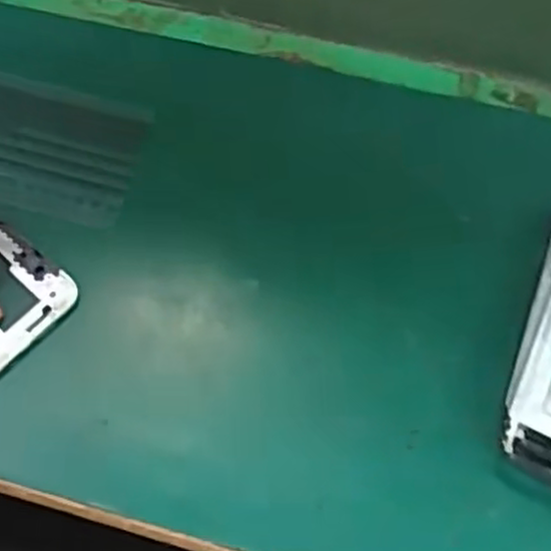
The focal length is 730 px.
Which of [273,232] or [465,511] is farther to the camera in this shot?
[273,232]

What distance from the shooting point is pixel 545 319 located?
1.385 ft

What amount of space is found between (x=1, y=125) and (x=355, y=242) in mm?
239

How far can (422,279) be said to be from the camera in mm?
440

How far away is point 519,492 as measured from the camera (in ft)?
1.260

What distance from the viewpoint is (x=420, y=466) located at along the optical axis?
1.283ft

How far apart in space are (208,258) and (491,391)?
0.566 feet

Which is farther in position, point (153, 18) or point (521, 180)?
point (153, 18)

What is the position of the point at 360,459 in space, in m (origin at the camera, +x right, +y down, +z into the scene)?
(0.043, 0.094, 0.393)

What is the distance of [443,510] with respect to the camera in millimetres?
380

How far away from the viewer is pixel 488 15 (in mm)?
677

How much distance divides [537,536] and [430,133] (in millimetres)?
238

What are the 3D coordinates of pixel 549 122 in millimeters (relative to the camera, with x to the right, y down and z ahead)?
(176, -100, 492)

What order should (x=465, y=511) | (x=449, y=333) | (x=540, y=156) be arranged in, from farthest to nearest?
1. (x=540, y=156)
2. (x=449, y=333)
3. (x=465, y=511)

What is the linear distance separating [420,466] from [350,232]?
141 millimetres

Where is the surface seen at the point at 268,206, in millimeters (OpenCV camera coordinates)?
(-5, -44, 460)

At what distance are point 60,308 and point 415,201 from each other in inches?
8.76

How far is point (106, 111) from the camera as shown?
47.6 cm

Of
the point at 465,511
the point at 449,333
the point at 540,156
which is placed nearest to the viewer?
the point at 465,511

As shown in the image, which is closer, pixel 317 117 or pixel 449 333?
pixel 449 333

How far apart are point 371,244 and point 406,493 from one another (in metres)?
0.144

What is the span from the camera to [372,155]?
1.536ft

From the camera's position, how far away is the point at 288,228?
0.454 metres
